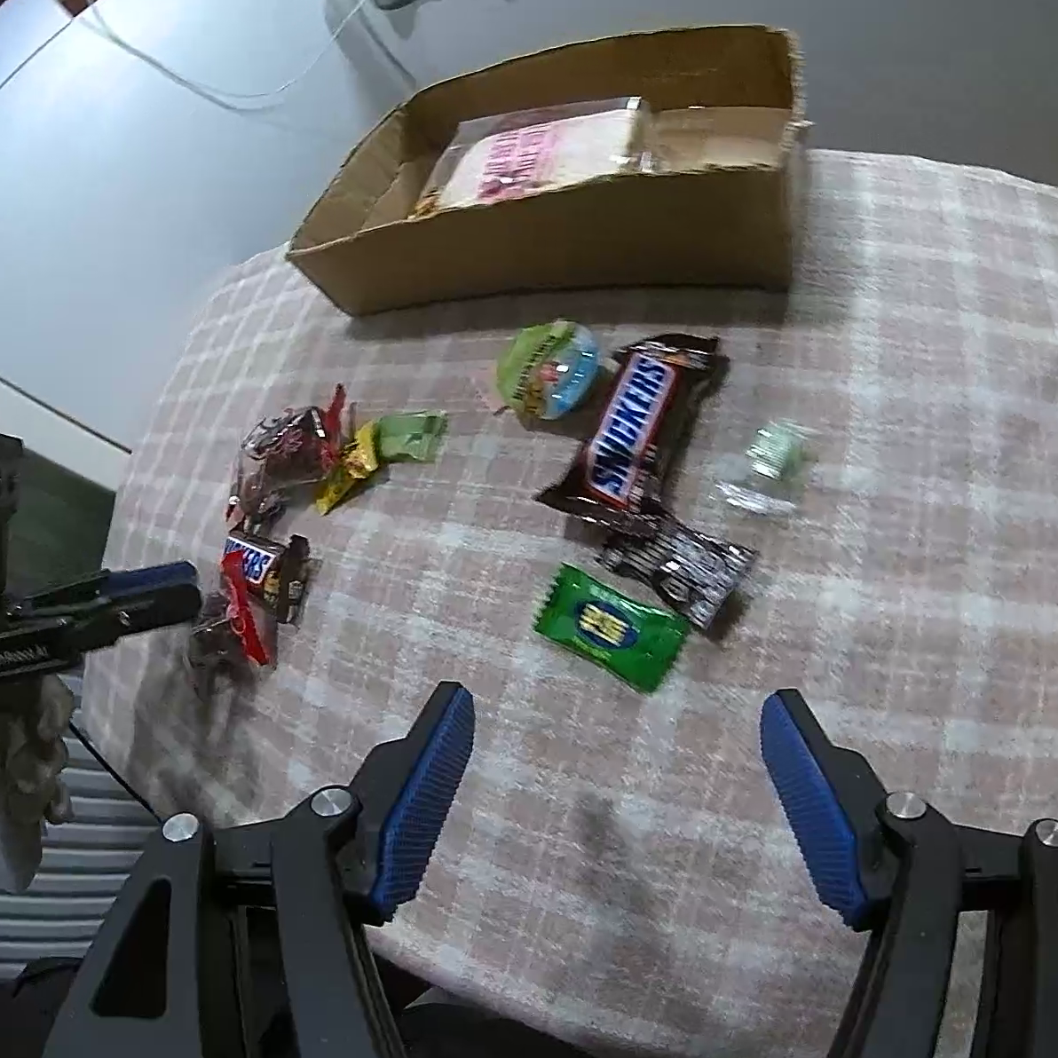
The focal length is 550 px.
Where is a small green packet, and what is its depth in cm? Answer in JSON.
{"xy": [587, 616], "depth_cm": 17.6}
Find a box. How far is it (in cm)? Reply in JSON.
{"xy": [709, 220], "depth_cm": 16.9}
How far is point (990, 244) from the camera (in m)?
0.174
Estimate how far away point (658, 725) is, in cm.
16.4
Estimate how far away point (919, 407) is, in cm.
16.8
